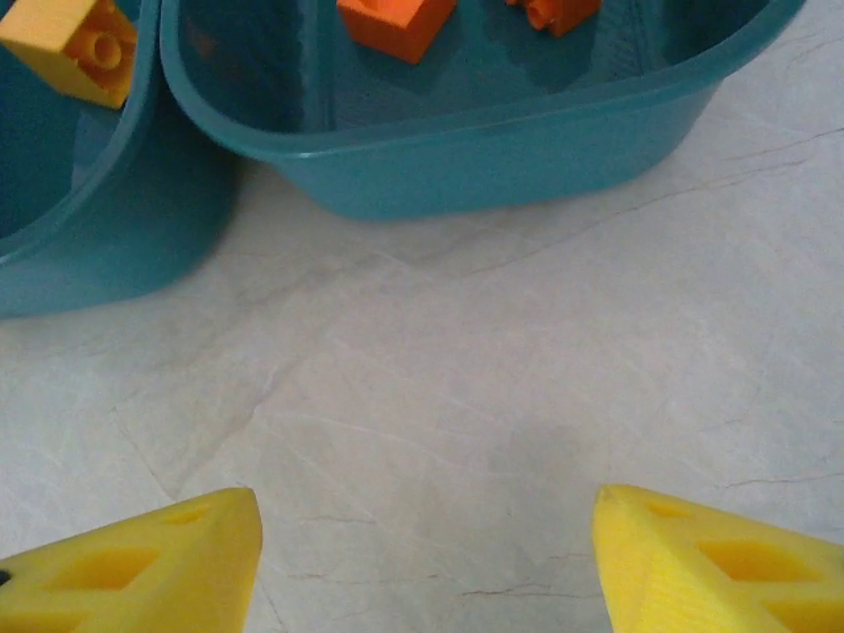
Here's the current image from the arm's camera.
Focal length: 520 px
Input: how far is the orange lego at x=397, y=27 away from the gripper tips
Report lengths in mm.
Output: 166
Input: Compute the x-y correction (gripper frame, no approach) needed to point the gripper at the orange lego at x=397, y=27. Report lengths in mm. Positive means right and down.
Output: -9, -85
